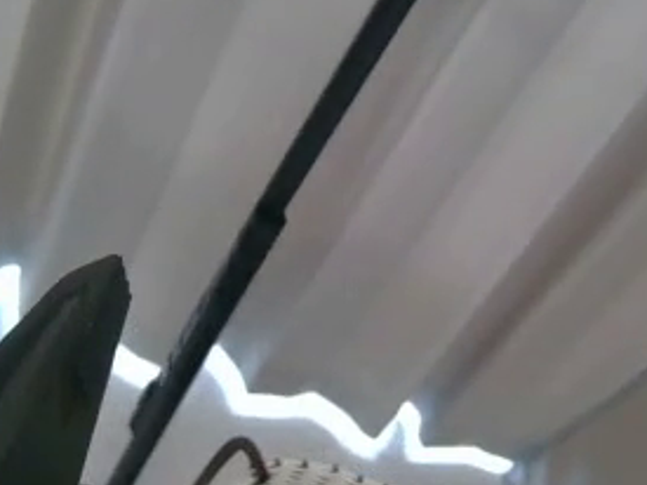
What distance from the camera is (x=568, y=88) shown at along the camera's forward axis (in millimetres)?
1016

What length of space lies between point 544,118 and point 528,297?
347 mm

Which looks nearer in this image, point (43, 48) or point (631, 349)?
point (43, 48)

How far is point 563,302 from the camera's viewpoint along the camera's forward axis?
1.275 m

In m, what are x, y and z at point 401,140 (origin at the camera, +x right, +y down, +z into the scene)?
(0.110, -0.141, 1.064)

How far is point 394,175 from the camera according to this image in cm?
110.0

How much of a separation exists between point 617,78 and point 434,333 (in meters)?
0.507

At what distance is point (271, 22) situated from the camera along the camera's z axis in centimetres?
94.6

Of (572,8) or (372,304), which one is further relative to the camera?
(372,304)

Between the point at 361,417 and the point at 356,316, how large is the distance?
259 millimetres

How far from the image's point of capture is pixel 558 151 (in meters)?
1.074

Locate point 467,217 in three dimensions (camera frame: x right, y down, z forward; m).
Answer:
(0.218, -0.036, 1.146)

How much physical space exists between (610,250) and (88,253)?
0.813 metres

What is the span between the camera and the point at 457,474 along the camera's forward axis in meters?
1.530

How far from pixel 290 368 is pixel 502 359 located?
0.384 metres

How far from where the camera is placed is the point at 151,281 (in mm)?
1172

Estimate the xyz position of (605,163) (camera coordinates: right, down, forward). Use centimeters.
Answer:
(41.1, -11.4, 109.5)

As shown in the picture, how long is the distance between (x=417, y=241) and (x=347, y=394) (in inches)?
14.26

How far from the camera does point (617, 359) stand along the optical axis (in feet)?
4.507

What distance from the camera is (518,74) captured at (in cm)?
100.7
